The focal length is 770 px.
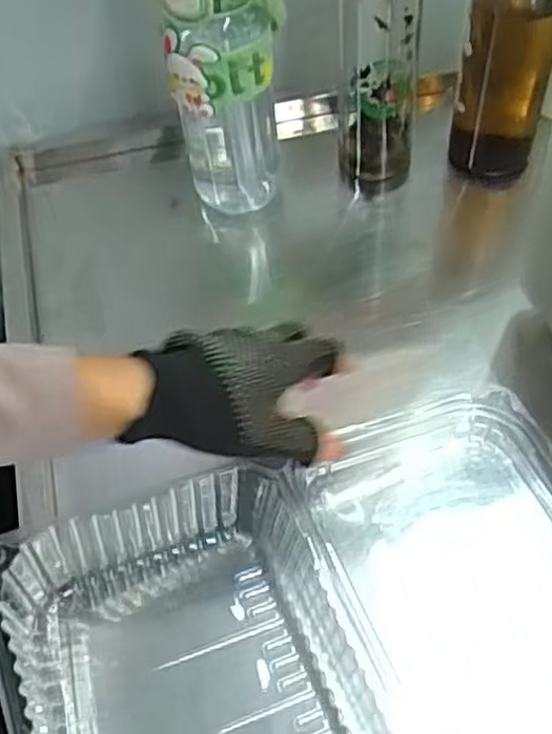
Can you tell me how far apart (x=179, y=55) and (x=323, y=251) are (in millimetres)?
381

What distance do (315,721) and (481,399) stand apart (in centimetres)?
23.1

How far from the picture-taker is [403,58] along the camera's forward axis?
610 millimetres

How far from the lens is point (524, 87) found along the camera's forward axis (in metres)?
0.636

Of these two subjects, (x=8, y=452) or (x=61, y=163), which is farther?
(x=61, y=163)

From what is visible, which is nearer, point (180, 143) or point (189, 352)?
point (189, 352)

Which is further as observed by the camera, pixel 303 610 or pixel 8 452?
pixel 303 610

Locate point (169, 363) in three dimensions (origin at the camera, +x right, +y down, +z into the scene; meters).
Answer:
(-0.059, -0.001, 0.436)

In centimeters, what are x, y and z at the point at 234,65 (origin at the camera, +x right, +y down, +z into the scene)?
(-2.7, -20.8, 55.7)

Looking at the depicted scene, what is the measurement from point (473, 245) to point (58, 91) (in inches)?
16.92

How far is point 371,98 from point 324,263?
308 millimetres

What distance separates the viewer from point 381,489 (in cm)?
52.5

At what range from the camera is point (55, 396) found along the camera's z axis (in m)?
0.385

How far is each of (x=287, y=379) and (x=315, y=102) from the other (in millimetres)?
392

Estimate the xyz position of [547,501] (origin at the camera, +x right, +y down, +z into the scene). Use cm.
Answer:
(18.0, 8.9, 49.2)

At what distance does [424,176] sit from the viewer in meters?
0.831

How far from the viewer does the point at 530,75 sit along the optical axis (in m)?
0.626

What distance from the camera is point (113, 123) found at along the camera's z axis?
0.749m

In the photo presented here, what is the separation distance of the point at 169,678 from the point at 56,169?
487 mm

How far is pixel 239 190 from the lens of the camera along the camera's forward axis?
662 millimetres

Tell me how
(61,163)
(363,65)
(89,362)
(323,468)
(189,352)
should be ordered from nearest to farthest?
(89,362) → (189,352) → (323,468) → (363,65) → (61,163)

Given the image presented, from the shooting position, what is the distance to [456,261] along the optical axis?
32.86 inches

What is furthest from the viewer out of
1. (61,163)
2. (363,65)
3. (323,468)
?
(61,163)
